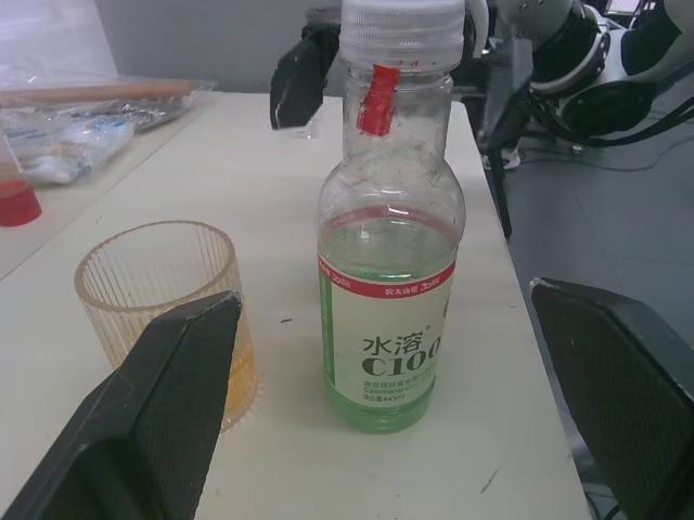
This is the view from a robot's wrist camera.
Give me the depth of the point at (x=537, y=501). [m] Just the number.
0.191

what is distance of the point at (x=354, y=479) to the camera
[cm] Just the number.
20.2

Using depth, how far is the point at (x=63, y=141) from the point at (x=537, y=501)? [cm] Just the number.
51.1

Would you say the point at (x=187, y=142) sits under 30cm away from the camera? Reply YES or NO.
NO

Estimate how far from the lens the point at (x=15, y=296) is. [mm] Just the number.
310

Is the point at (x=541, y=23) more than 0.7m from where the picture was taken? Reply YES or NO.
NO

